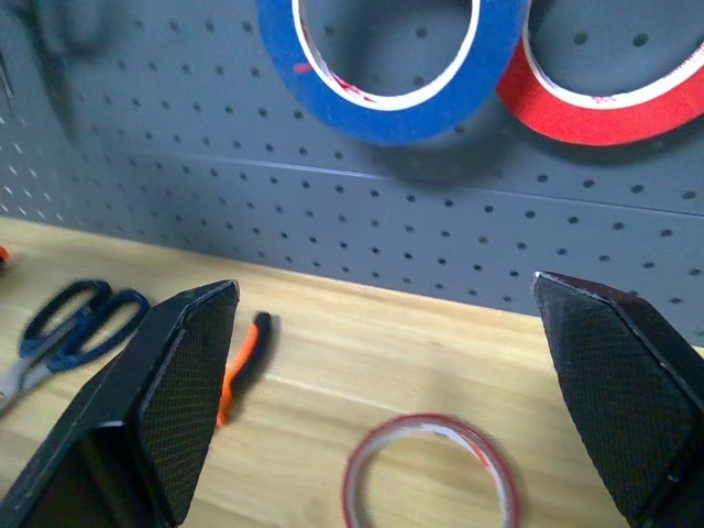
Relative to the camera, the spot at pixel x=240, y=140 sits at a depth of 29.3 centimetres.
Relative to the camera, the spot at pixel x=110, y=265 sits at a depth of 37.3 centimetres.
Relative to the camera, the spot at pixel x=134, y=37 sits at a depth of 26.7 centimetres.
